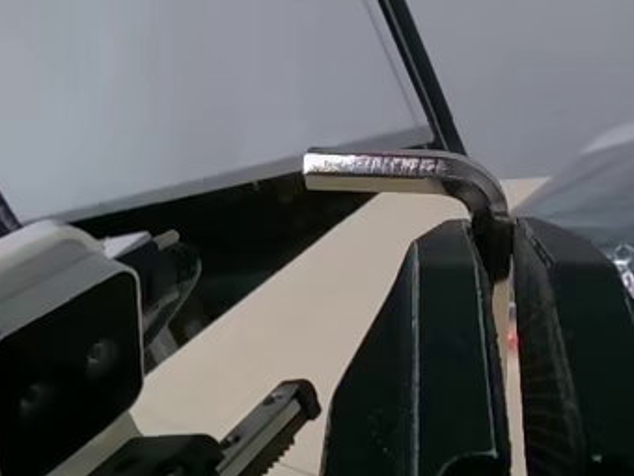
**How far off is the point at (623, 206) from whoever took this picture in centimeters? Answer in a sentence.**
The camera is 43.3 centimetres from the point at (623, 206).

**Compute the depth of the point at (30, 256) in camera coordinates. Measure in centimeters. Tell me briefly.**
About 15.8 centimetres.

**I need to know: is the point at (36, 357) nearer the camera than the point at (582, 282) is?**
nope

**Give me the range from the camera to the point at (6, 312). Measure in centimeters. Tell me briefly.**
Depth: 14.7 centimetres.

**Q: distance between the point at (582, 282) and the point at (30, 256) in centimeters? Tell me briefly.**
Estimated: 12.0 centimetres.

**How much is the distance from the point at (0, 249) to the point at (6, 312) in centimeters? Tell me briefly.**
Approximately 1.8 centimetres.

